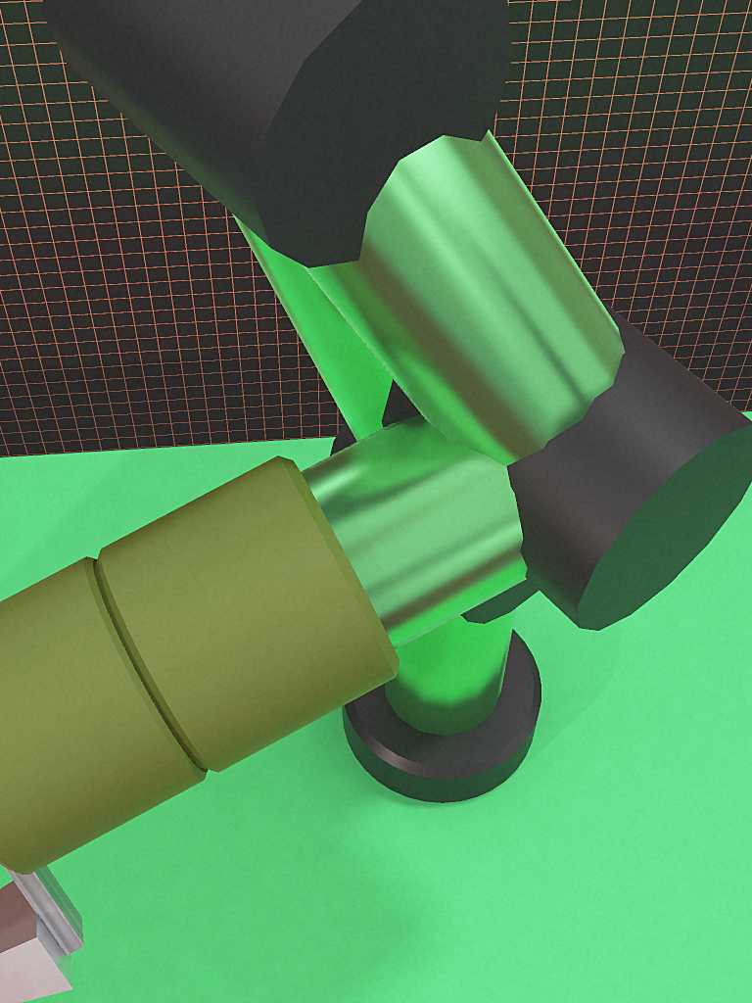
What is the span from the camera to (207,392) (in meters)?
1.01

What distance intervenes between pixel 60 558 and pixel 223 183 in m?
0.49

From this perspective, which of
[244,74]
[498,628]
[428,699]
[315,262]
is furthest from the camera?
[428,699]

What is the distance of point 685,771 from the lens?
0.70m

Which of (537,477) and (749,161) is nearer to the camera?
(537,477)

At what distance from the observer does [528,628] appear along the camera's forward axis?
743 millimetres

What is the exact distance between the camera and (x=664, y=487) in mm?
360

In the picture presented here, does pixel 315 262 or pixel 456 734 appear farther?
pixel 456 734

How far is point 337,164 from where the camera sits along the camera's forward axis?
0.31 metres

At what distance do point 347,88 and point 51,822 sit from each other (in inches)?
7.70

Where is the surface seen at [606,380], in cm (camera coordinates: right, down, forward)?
(5.8, -3.0, 37.1)

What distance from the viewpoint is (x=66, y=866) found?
2.195ft

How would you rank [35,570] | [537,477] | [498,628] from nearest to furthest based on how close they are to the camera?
[537,477] → [498,628] → [35,570]

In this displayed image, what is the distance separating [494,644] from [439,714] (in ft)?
0.19

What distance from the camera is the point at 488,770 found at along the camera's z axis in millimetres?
666

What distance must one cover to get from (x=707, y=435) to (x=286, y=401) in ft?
2.22

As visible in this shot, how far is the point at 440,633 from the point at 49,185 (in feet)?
1.32

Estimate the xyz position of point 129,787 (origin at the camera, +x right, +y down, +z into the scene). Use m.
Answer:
(-0.062, 0.072, 0.373)

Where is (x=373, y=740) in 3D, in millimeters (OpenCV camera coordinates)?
(-1, 109, 669)

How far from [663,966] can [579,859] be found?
0.193 feet

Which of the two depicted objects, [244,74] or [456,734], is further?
[456,734]

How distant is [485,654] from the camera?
61.5cm

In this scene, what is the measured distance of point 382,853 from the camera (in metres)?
0.68
